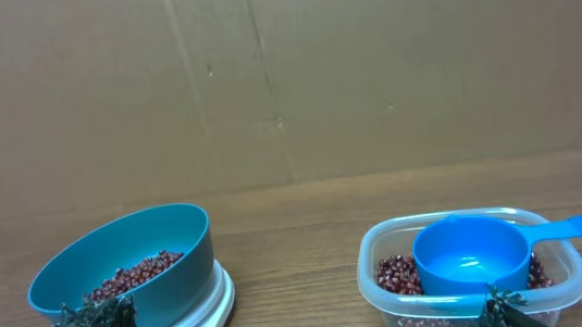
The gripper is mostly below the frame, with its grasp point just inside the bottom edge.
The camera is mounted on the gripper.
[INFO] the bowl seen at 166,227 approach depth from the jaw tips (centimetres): 29
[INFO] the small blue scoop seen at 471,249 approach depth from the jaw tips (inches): 8
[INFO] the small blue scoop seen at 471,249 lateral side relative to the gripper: right
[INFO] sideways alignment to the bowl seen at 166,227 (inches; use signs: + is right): -7
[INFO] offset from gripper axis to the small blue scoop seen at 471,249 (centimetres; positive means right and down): (15, 11)
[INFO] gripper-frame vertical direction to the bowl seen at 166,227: down
